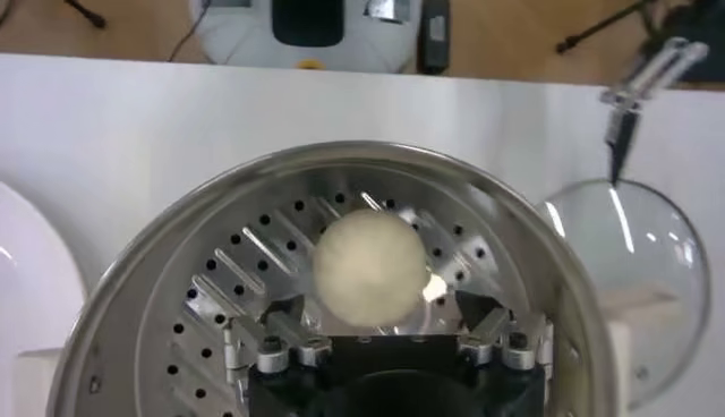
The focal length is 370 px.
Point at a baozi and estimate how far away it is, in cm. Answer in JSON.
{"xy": [370, 269], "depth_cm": 21.3}
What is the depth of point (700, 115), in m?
0.477
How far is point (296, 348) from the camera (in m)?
0.148
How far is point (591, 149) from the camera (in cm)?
45.4
